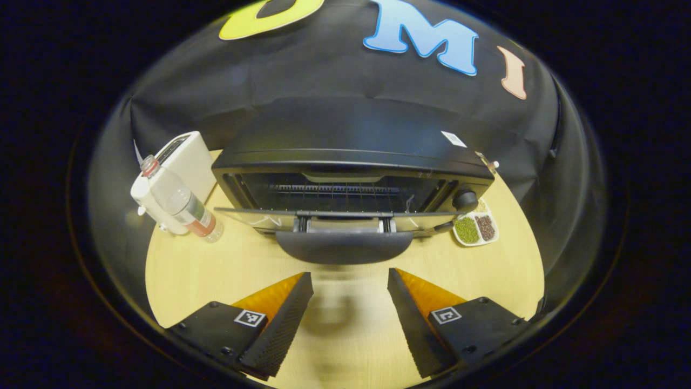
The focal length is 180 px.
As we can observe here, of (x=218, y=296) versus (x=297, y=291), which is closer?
(x=297, y=291)

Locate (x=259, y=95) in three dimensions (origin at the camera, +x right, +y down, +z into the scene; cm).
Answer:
(-24.8, -33.6, 36.2)

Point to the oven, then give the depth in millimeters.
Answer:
[345,161], 157 millimeters

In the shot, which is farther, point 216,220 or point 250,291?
point 216,220

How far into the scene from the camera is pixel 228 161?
0.156m

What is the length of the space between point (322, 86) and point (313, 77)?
0.126 ft

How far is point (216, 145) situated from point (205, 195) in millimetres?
294

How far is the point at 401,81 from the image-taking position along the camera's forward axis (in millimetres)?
364

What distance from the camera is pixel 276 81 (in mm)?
336

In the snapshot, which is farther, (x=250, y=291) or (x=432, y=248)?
(x=432, y=248)

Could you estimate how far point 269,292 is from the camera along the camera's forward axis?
3.88 inches

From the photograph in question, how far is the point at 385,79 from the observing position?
14.20 inches

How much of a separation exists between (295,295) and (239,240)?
235mm

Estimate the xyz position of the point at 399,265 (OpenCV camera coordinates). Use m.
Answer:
(0.089, 0.125, 0.256)

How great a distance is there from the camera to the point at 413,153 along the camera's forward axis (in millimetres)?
175

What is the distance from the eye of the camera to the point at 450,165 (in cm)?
16.7

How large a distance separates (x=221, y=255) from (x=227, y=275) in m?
0.048

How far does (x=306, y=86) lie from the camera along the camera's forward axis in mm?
368
